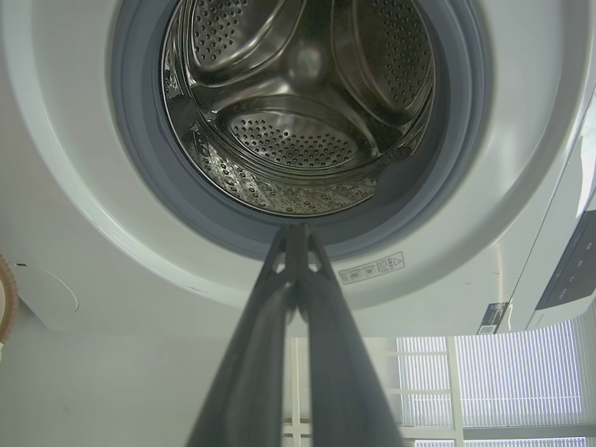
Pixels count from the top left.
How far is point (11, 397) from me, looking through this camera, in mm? 476 mm
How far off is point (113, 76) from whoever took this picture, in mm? 276 mm
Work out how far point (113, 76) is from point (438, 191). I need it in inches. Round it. 13 in
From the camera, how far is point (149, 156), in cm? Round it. 32 cm
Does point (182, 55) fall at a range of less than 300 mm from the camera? no
